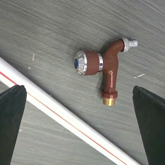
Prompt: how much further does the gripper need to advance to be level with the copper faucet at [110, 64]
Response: About 10.3 centimetres.

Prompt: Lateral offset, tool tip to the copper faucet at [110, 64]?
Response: 4.5 centimetres to the right.

